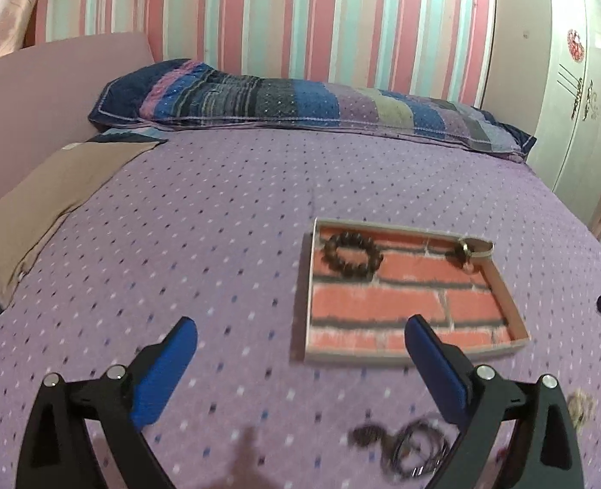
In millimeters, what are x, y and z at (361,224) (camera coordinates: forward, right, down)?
(436, 102, -33)

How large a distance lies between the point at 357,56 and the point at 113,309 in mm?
1661

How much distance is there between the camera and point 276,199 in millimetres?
542

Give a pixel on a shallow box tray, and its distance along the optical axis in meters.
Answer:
(509, 297), 0.320 meters

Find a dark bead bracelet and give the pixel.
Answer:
(353,255)

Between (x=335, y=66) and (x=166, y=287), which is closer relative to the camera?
(x=166, y=287)

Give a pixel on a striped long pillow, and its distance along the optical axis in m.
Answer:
[299, 108], 0.918 m

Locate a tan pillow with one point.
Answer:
(41, 208)

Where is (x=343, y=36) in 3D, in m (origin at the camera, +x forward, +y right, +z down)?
(1.182, 0.253, -1.211)

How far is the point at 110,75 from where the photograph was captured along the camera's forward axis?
33.40 inches

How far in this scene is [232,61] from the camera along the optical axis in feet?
4.19

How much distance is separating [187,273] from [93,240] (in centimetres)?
24.2

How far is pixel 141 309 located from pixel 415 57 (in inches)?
71.21

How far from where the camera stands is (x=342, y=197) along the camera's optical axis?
55.5 centimetres

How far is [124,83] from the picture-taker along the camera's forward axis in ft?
2.81

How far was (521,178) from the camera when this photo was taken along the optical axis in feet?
2.80

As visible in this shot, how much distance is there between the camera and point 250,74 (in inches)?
52.66

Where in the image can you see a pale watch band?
(472, 251)

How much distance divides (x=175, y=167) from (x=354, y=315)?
59.1 centimetres

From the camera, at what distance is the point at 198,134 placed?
0.86 meters

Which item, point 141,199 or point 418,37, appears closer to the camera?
point 141,199

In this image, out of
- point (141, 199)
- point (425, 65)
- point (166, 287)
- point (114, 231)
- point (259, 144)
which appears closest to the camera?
point (166, 287)
